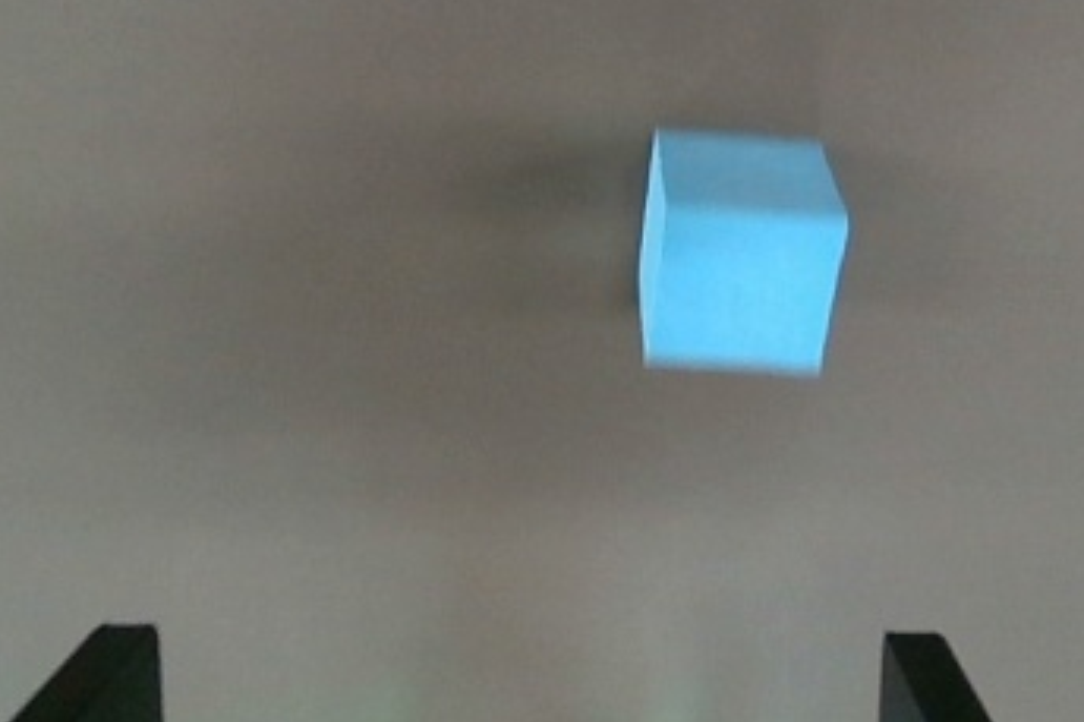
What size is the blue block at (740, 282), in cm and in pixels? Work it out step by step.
Physical span ≈ 8.4 cm
Edges: (734, 371), (751, 136)
Span in the image = √((751 - 734)² + (371 - 136)²) = 236 px
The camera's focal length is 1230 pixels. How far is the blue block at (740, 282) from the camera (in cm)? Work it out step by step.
Depth = focal length · physical span / span in the image = 1230 · 8.4 / 236 = 43.8 cm
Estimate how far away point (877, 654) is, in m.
0.574
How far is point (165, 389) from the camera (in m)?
0.492
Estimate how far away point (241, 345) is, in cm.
48.2
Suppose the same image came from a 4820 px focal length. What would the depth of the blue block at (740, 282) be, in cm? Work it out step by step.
Depth = focal length · physical span / span in the image = 4820 · 8.4 / 236 = 171.6 cm
